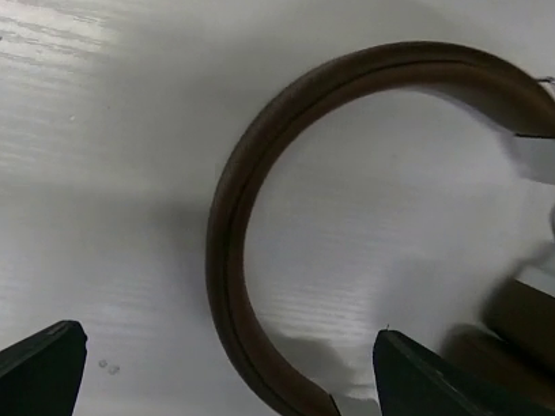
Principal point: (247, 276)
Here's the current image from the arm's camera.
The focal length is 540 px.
> Please state where the brown headband is relative to the camera as three numbers (x, y, z) in cm, using axes x right, y down, z forward.
(7.6, -6.7, 17.7)
